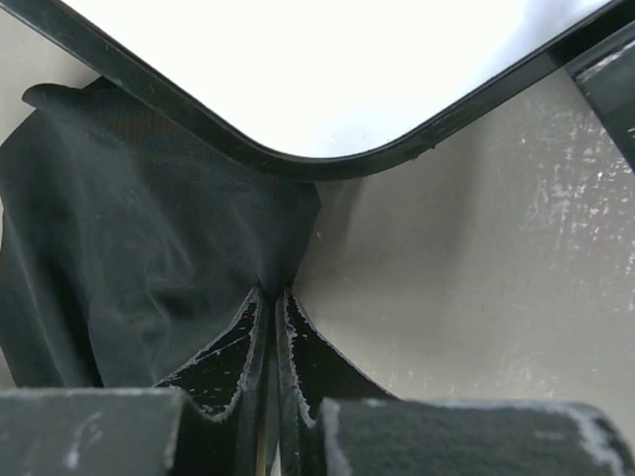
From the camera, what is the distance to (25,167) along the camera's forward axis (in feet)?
0.521

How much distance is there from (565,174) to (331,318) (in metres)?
0.074

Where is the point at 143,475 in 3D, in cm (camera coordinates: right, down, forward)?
(-1.1, 1.5, 3.0)

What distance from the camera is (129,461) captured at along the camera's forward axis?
1.20 inches

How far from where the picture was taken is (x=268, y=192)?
13.4 cm

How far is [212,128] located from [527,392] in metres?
0.113

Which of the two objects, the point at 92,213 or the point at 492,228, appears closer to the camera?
the point at 492,228

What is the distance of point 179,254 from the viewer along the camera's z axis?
0.494 ft

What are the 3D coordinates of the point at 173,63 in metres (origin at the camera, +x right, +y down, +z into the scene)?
(-0.021, -0.026, 0.071)

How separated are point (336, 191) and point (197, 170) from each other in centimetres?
4.1

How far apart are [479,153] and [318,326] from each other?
7.0cm

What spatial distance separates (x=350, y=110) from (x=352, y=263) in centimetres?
6.3

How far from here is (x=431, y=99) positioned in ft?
0.273

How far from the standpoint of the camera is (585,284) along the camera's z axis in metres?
0.121

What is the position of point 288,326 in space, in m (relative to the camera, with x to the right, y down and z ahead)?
(-0.007, 0.020, 0.109)

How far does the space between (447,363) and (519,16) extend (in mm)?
98

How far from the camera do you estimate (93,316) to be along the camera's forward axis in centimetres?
18.2

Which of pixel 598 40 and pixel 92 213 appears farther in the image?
pixel 92 213

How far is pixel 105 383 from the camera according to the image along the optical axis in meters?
0.195

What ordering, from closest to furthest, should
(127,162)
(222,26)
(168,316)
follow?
1. (222,26)
2. (127,162)
3. (168,316)

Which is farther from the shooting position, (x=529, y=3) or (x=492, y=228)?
(x=492, y=228)

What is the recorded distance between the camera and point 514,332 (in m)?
0.132

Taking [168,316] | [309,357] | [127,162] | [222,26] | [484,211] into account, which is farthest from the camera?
[168,316]
